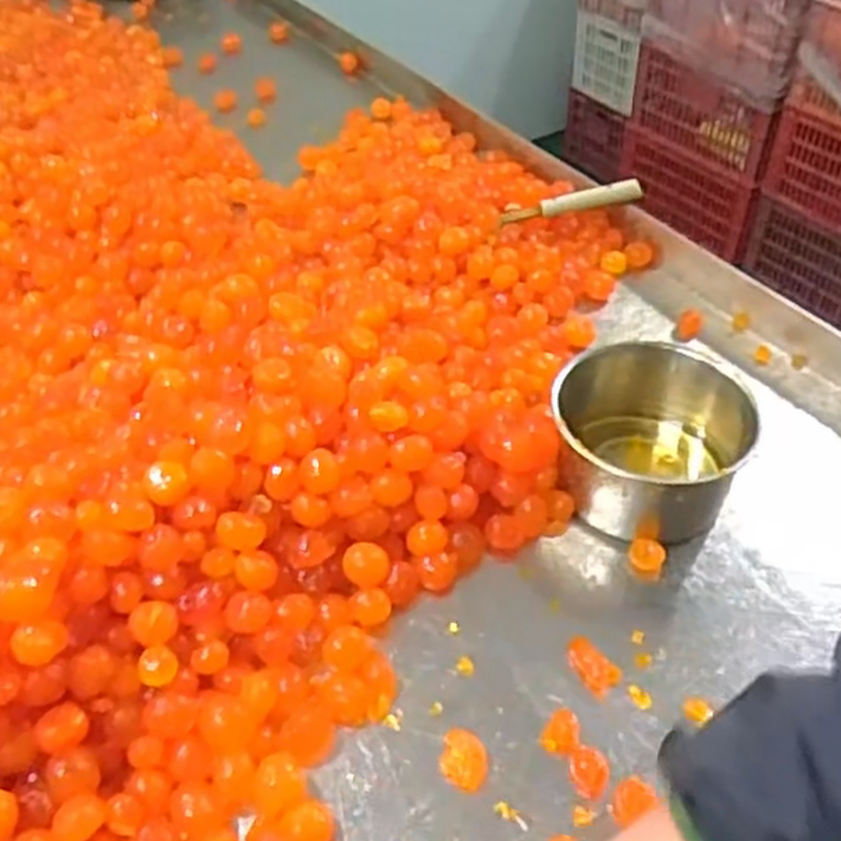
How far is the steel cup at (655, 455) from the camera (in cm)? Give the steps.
Endpoints: (552, 418), (760, 418)
Physical span ≈ 16.5 cm
Span in pixels = 760 − 552 = 208 px
Focal length ≈ 860 px
Distance from the camera = focal length × physical span / span in pixels = 860 × 16.5 / 208 = 68.2 cm
